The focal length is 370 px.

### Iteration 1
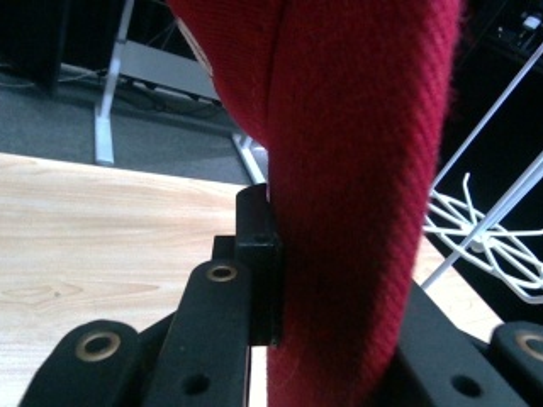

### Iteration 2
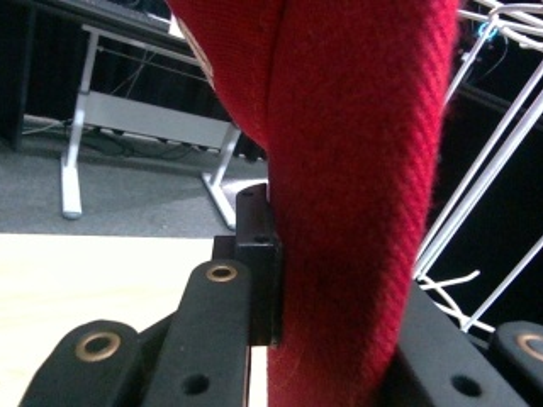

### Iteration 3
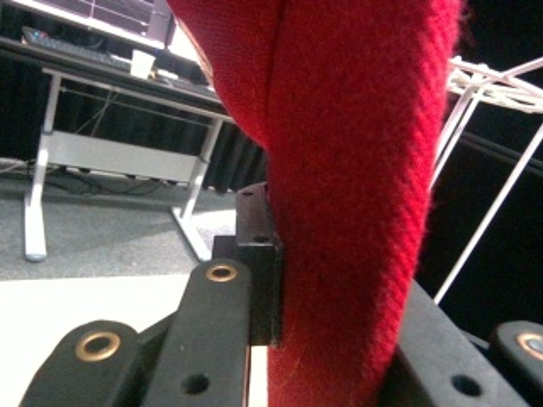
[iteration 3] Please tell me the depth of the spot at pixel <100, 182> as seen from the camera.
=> ~2.0 m
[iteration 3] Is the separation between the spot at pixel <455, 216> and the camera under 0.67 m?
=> Nope
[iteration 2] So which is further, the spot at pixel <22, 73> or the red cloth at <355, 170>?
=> The spot at pixel <22, 73>
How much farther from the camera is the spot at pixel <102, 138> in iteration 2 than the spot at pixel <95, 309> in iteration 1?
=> 1.7 m
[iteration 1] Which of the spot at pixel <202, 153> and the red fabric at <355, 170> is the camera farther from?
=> The spot at pixel <202, 153>
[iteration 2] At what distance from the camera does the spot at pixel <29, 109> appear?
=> ~1.8 m
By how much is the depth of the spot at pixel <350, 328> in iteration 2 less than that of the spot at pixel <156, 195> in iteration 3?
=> 2.1 m
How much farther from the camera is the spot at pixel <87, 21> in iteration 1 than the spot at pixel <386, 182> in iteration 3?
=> 1.7 m
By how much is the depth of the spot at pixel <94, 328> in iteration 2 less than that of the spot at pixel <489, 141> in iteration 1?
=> 1.3 m
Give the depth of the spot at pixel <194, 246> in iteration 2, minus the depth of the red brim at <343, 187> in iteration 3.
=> 0.5 m
